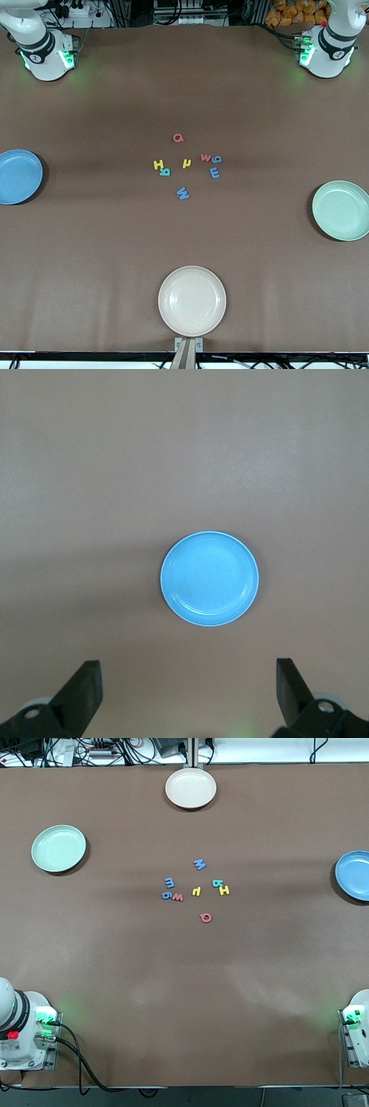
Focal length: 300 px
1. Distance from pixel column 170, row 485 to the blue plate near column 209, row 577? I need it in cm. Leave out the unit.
20.1
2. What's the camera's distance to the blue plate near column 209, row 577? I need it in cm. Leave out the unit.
61.5
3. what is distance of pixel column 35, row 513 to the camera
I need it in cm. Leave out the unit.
62.4
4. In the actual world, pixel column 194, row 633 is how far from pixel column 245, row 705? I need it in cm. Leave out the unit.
20.8
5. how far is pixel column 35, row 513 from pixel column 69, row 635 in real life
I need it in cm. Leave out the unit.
26.7
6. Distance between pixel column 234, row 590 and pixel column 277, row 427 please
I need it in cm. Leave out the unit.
33.3
